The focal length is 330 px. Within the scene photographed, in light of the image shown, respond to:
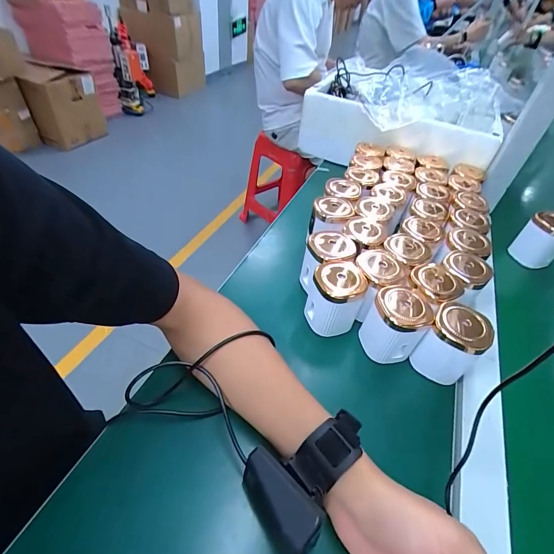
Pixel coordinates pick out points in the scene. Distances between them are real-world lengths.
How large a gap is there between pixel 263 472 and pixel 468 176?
23.15 inches

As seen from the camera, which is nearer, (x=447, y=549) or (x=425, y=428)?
(x=447, y=549)

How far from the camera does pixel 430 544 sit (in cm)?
20.3

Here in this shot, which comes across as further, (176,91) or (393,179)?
(176,91)

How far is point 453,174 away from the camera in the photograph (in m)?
0.579

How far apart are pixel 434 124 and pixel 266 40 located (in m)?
0.640

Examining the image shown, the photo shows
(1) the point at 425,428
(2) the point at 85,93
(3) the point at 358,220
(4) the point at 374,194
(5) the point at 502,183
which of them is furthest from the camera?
(2) the point at 85,93

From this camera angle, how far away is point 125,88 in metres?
2.293

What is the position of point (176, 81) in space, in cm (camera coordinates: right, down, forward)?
(-72.0, -139.6, 232.3)

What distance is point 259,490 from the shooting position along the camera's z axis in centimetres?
24.3

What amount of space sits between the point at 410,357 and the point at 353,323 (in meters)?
0.073

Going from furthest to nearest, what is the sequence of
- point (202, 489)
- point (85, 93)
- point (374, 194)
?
point (85, 93) → point (374, 194) → point (202, 489)

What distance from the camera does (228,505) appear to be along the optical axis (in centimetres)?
27.9

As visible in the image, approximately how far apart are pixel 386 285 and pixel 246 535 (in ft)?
0.870

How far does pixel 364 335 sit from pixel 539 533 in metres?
0.509

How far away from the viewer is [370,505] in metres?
0.225

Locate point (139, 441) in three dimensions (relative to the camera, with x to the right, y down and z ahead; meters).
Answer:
(-0.122, 0.145, 0.289)

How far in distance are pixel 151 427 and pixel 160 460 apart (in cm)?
2.9

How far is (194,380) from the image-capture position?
12.53 inches

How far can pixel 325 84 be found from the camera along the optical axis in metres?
0.714

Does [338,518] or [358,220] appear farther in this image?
[358,220]

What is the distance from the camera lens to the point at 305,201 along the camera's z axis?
0.635 meters

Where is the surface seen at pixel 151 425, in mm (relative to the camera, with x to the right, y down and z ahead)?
(-115, 135, 297)
